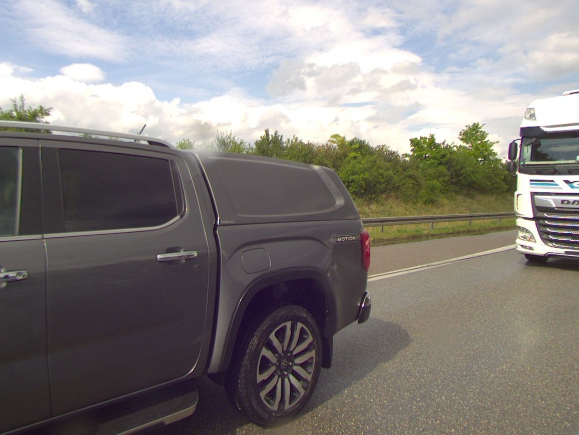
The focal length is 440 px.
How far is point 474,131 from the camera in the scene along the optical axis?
156ft

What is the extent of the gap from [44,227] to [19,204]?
0.25 metres

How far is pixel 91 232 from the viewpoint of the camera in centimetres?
208

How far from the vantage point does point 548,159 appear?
10336 mm

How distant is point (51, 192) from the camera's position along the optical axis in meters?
2.04

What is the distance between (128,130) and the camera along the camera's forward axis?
2.48 meters

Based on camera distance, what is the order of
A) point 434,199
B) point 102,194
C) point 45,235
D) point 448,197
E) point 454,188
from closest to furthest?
point 45,235 < point 102,194 < point 434,199 < point 448,197 < point 454,188

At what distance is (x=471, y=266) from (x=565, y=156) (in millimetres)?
3553

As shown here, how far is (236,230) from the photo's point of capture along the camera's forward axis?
2754 millimetres

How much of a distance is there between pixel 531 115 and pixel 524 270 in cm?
351

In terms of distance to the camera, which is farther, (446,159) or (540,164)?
(446,159)

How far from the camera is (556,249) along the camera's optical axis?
33.3 feet

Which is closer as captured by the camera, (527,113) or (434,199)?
(527,113)

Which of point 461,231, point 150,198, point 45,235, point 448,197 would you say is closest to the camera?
point 45,235

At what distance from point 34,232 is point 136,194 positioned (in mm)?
563

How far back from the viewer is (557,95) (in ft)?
34.0

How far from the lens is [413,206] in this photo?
3105cm

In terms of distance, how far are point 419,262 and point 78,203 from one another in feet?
30.7

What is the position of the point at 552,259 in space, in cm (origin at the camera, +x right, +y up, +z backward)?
(637, -96, -1144)

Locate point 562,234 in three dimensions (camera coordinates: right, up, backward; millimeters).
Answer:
(5865, -324, -10139)

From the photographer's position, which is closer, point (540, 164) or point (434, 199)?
point (540, 164)

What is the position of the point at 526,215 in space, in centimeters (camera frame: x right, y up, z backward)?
(539, 6, -1066)

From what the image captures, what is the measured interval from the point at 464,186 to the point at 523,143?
32084mm
